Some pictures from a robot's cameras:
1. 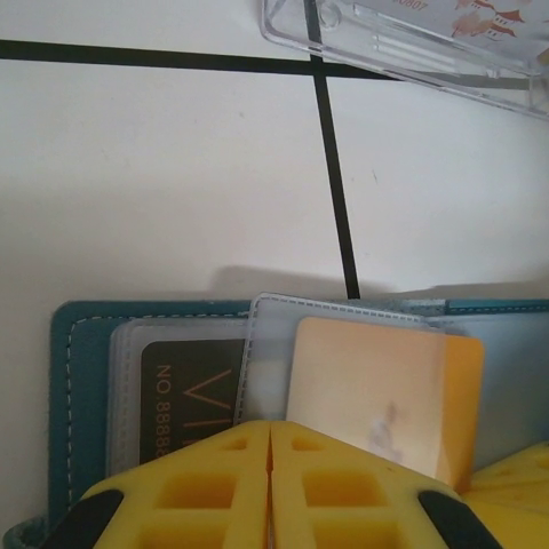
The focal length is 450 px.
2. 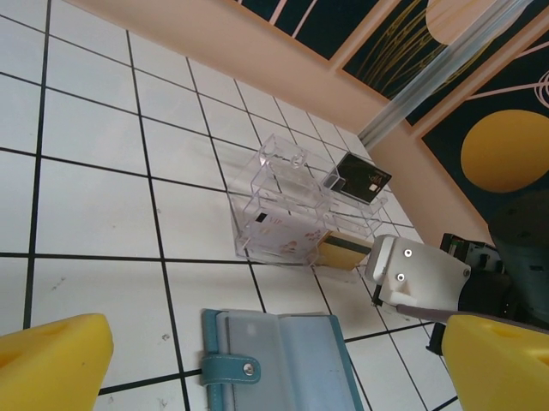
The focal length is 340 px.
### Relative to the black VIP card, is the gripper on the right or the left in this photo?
Left.

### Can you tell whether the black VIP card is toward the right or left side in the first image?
Left.

